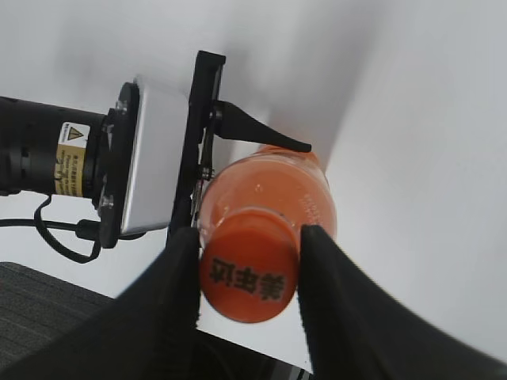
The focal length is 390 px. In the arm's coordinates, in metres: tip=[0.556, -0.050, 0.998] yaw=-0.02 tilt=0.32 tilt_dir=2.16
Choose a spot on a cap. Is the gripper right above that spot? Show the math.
Cap: at (249, 274)
Going straight down, the gripper lands at: (251, 256)
Gap right in the image ≈ 0.001 m
Gap up in the image ≈ -0.001 m
Image right, in the arm's axes = (cos(yaw), sin(yaw)) = (cos(-0.02), sin(-0.02)) = (1.000, -0.020)
Image up, in the arm's axes = (-sin(yaw), cos(yaw)) = (0.020, 1.000)
Move = gap right * image right + gap up * image up = 0.001 * (1.000, -0.020) + (-0.001) * (0.020, 1.000) = (0.001, -0.001) m
Target = tip + move = (0.556, -0.050) + (0.001, -0.001) = (0.557, -0.051) m
Length of the move = sqrt(0.001^2 + (-0.001)^2) = 0.001 m
Lined up (within 0.02 m)? 0.001 < 0.02, so yes
